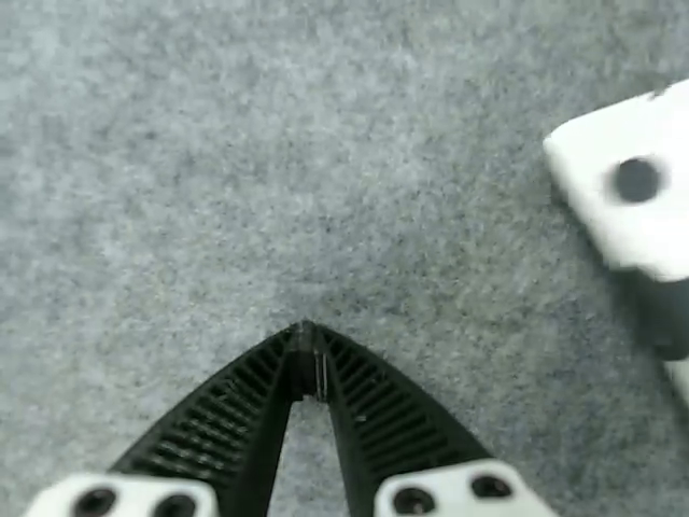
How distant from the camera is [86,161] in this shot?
0.118 metres

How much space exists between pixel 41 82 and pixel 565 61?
125 mm

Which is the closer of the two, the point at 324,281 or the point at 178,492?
the point at 178,492

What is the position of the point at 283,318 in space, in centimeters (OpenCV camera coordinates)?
(-1.2, 1.6, 12.2)

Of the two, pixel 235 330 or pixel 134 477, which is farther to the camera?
pixel 235 330

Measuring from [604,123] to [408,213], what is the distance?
47mm

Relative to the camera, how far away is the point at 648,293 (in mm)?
109

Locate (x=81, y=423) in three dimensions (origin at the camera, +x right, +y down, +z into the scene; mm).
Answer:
(-63, 42, 124)

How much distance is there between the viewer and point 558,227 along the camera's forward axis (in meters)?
0.122

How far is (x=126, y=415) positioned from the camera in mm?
124

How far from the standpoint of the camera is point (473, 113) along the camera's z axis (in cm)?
11.9

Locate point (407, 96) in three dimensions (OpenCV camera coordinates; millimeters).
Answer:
(18, -38, 118)

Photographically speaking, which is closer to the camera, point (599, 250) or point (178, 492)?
point (178, 492)

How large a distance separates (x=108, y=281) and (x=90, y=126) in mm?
37

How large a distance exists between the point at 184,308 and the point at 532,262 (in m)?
0.087

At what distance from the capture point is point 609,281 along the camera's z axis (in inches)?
4.85

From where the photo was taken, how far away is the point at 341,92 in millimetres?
118

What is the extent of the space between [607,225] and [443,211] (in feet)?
0.119

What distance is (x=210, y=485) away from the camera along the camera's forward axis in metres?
0.078

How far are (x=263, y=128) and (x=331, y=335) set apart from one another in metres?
0.052

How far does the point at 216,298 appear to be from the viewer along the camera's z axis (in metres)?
0.122
